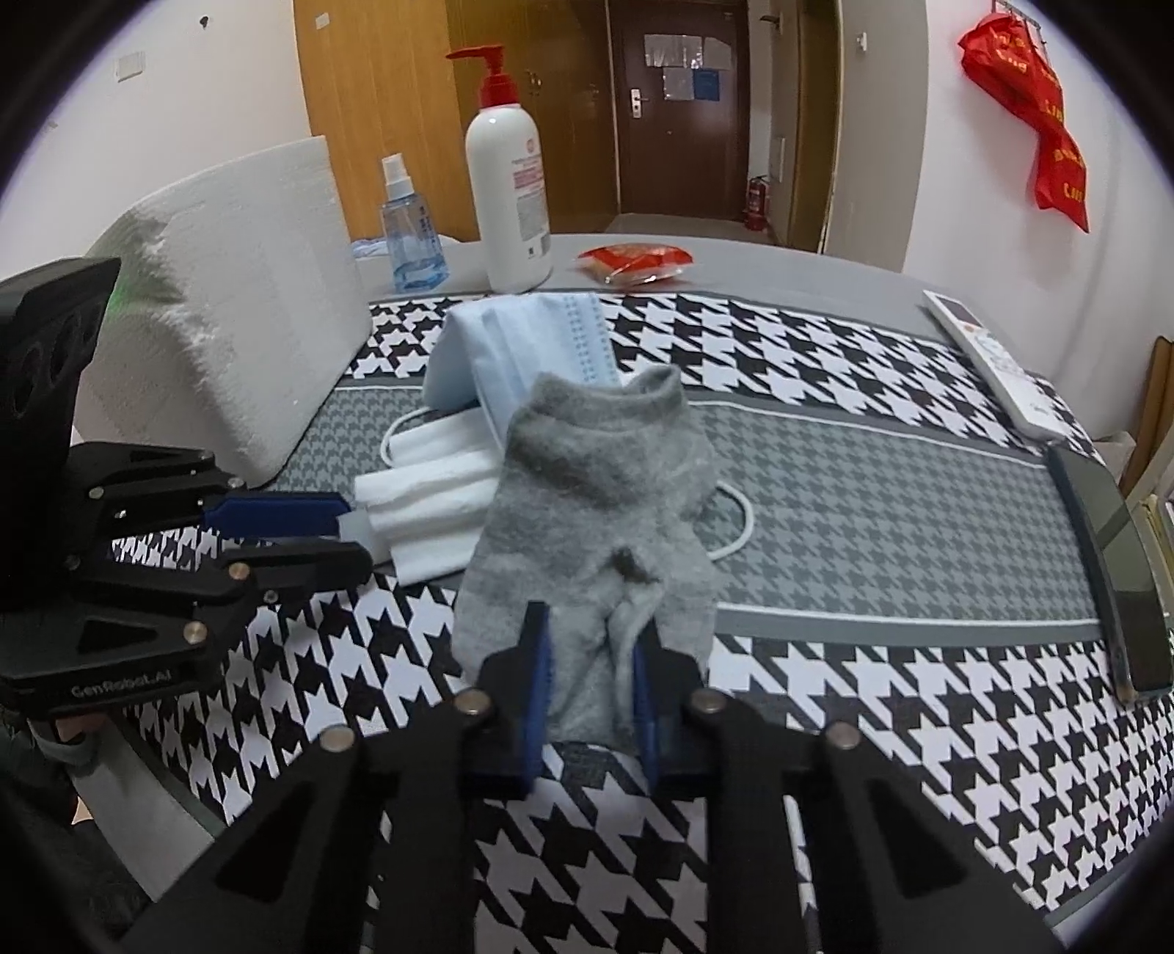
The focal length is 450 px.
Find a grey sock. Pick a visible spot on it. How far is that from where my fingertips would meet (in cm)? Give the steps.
Where the fingertips would meet: pixel (591, 623), depth ≈ 12.9 cm
Grey sock: pixel (602, 499), depth ≈ 13.3 cm
Ahead = object depth − fingertip depth = 13.3 − 12.9 = 0.4 cm
Right of the fingertips ≈ 0.3 cm
Down from the fingertips ≈ -3.6 cm
Distance = √(ahead² + right² + down²) = √(0.4² + 0.3² + (-3.6)²) = 3.6 cm
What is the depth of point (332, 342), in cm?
23.1
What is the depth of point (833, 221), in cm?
139.6
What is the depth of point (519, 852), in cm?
9.0
